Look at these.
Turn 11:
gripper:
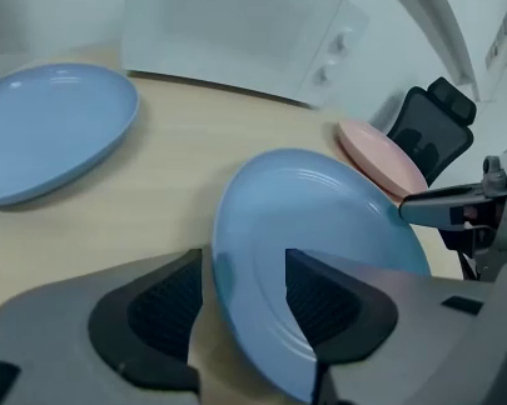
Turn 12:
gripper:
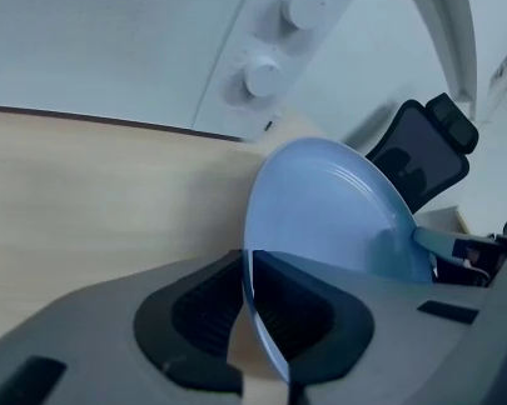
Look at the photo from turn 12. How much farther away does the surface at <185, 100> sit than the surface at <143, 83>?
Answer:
3.2cm.
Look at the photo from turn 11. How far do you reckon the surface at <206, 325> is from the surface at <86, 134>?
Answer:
20.6cm.
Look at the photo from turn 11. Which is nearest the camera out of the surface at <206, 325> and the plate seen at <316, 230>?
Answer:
The surface at <206, 325>.
